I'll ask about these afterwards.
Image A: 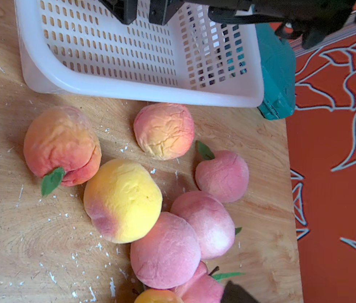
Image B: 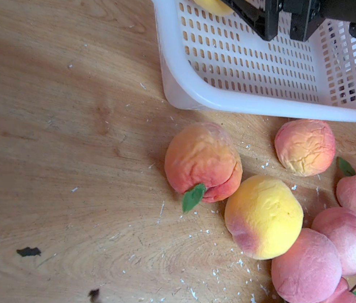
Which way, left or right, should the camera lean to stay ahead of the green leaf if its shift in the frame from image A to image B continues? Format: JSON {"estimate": "right"}
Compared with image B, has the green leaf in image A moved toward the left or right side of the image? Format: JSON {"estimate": "left"}
